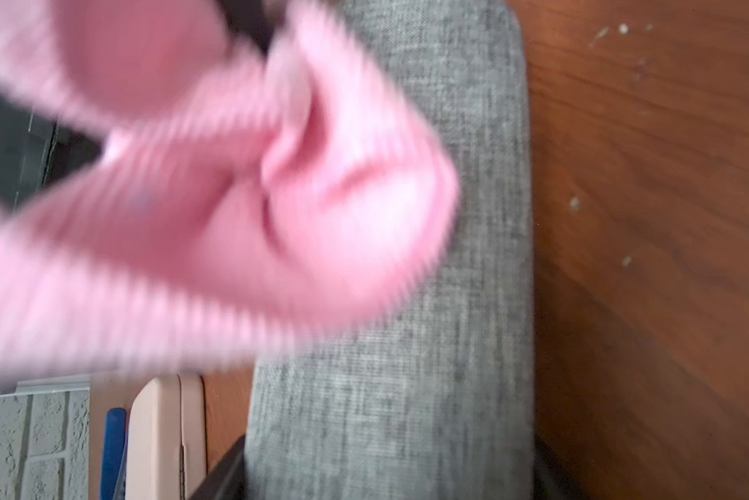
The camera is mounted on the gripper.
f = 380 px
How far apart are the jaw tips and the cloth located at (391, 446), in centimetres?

2.2 centimeters

